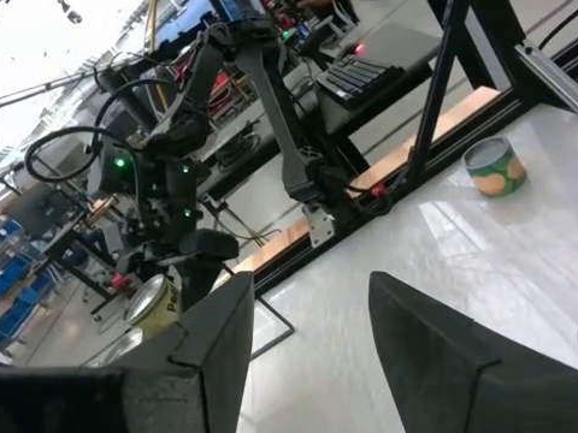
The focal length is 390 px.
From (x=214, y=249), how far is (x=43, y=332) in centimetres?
583.1

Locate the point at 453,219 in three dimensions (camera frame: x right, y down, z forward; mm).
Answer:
(236, 5, 569)

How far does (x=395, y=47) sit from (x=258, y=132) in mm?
459

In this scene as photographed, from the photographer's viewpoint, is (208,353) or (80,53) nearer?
(208,353)

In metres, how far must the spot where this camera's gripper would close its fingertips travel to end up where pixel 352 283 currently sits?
0.522

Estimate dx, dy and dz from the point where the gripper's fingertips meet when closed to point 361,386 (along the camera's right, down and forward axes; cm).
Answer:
(8.0, 18.3, 35.6)

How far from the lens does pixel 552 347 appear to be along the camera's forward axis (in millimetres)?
362

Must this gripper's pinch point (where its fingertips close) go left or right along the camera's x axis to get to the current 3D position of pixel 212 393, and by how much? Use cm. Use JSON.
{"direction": "left", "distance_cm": 1.9}

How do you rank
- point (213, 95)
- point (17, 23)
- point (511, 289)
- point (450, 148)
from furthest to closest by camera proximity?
1. point (17, 23)
2. point (450, 148)
3. point (213, 95)
4. point (511, 289)

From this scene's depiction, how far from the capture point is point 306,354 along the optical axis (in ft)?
1.859

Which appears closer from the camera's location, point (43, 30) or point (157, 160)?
point (157, 160)

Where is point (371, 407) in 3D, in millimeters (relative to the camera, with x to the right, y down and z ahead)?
(92, 214, 437)

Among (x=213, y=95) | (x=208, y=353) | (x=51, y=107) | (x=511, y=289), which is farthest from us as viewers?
(x=51, y=107)

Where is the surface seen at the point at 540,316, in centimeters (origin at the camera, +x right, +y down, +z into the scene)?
(24.8, 10.0, 38.9)

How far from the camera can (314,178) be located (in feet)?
2.181

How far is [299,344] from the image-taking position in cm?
59.4

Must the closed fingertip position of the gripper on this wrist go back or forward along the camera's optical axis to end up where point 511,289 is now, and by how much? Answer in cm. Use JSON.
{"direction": "forward", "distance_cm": 32.1}

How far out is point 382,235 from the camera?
0.652m

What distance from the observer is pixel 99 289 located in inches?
167.99

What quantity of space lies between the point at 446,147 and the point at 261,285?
0.423 meters

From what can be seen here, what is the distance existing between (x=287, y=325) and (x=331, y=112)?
2.154 feet

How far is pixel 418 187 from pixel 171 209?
1.397 ft

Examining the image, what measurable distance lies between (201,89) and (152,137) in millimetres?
112

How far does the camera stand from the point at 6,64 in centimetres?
376.1

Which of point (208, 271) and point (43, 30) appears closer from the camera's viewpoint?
point (208, 271)

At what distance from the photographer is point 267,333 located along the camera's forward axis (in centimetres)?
66.3

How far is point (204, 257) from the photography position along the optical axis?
1.437ft
